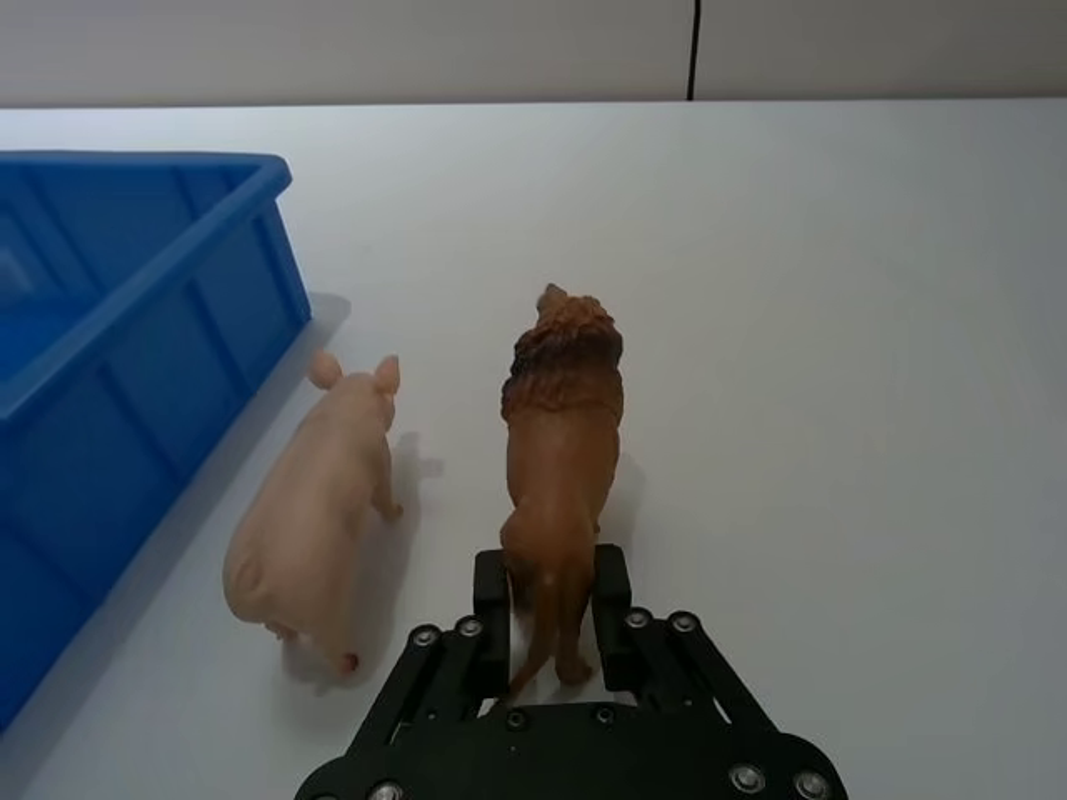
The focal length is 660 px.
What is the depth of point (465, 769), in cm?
10.0
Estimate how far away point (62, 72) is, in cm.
53.8
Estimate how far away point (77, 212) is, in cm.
29.1
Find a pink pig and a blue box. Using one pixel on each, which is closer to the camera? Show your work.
Pink pig: pixel (290, 557), depth ≈ 15.1 cm
Blue box: pixel (154, 299), depth ≈ 19.9 cm
Depths: 15.1 < 19.9
Closer to the camera: pink pig
